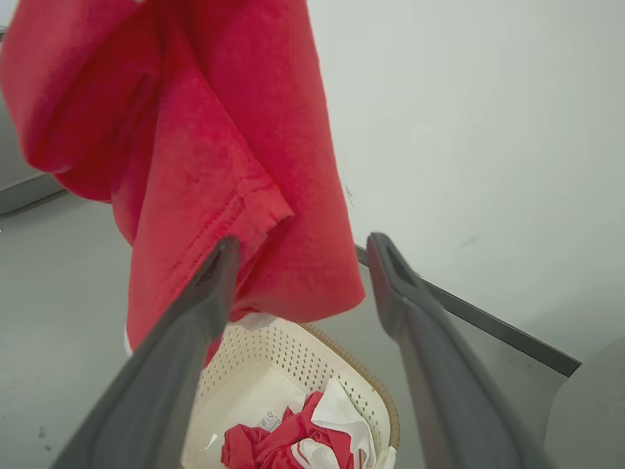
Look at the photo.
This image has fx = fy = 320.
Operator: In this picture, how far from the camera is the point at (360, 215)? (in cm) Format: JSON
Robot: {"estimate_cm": 72.0}
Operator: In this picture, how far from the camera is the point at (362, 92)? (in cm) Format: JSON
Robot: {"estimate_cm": 59.8}
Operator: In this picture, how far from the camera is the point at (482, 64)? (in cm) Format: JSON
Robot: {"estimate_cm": 46.2}
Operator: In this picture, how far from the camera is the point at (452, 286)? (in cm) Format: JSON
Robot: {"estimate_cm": 63.7}
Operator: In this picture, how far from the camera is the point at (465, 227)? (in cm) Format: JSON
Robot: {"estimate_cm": 57.2}
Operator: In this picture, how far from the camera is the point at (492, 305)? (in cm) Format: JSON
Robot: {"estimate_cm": 59.6}
